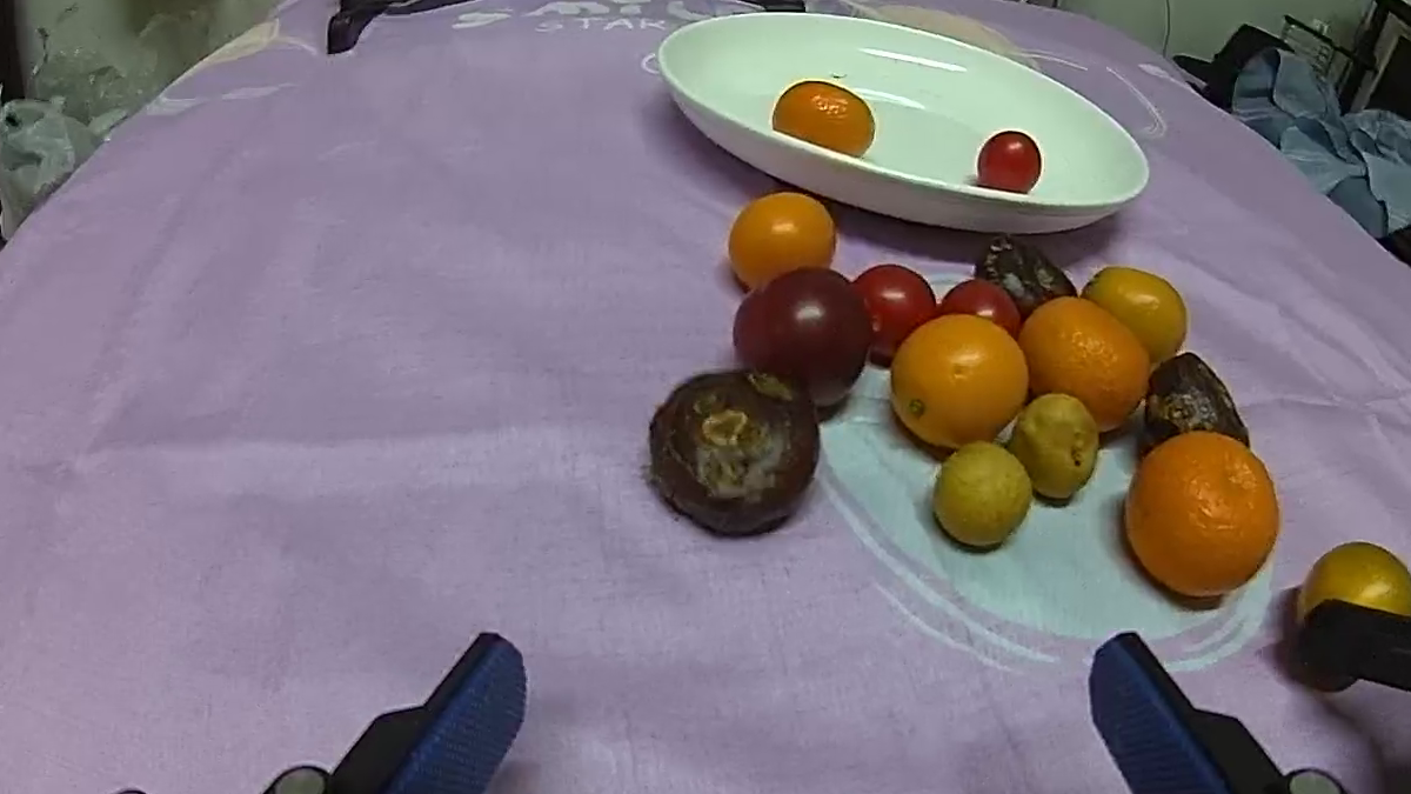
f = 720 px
From the cherry tomato located at 1011,157 to the dark fruit located at 736,438 it is 8 inches.
The vector from the white oval plate located at 938,98 to the big orange located at 958,374 has a length of 12 inches.
